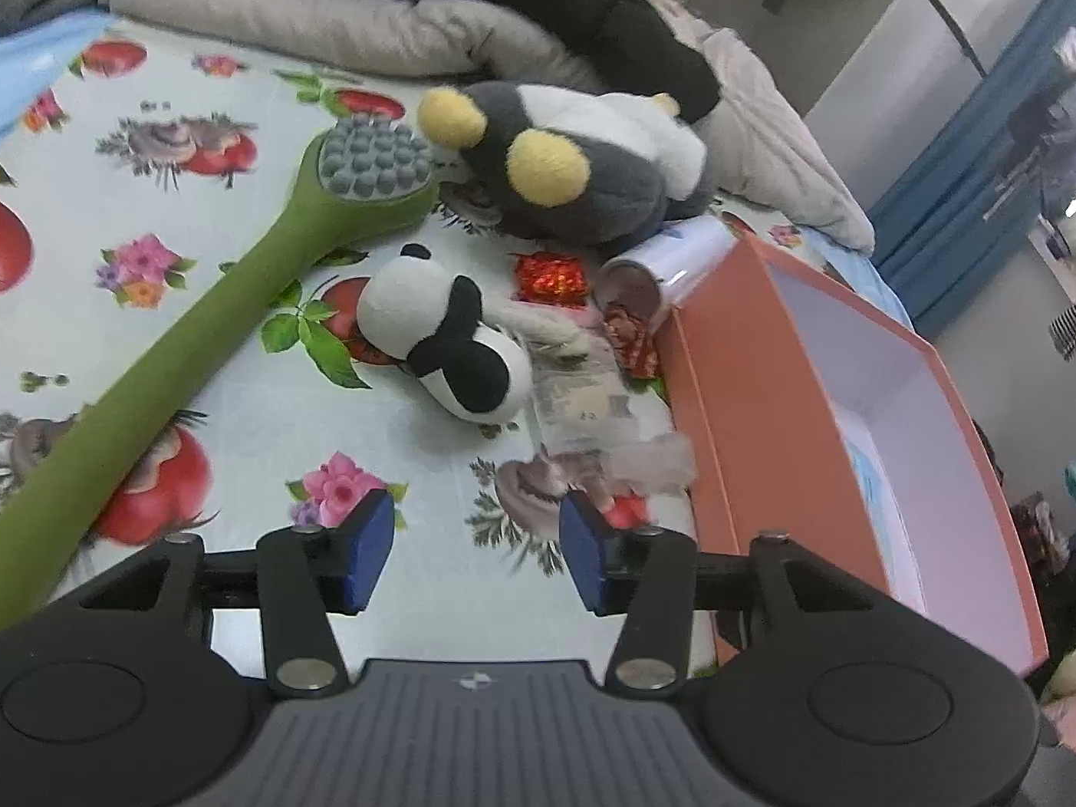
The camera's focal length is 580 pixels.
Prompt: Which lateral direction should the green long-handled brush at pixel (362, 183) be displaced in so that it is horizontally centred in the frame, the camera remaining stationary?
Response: right

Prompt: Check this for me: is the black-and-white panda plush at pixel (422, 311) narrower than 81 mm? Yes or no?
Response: yes

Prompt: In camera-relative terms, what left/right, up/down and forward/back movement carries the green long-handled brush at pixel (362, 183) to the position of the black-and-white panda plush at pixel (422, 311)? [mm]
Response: right: 45 mm, down: 89 mm, back: 49 mm

